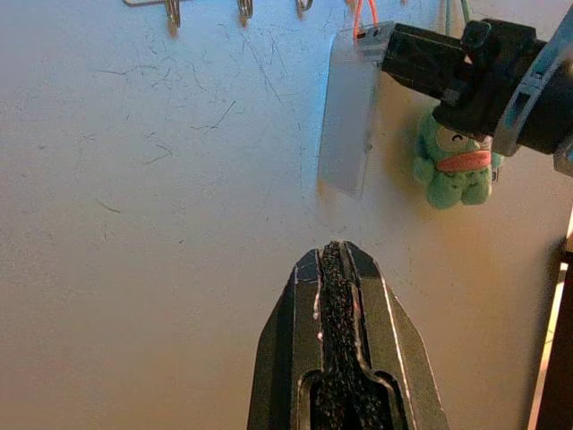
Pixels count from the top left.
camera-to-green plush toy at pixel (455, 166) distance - 0.261 metres
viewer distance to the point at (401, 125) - 0.260 metres
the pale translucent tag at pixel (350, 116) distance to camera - 0.241 metres
